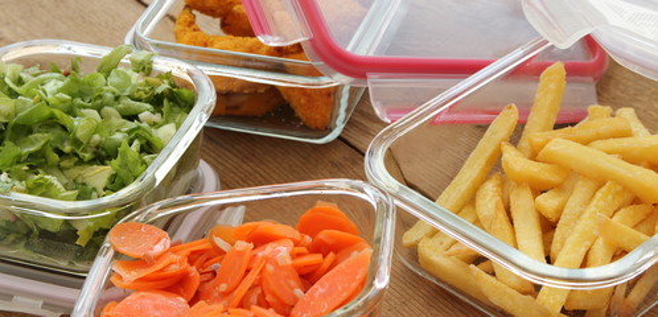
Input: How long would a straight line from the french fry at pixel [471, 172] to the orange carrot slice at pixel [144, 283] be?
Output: Somewhere around 6 inches.
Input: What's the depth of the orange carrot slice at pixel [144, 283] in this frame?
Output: Somewhere near 22 inches.
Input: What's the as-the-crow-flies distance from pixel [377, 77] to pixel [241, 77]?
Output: Just about 3 inches.
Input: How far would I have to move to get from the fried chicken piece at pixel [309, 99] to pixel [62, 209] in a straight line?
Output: Close to 7 inches.
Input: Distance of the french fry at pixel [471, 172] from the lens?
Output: 24 inches.
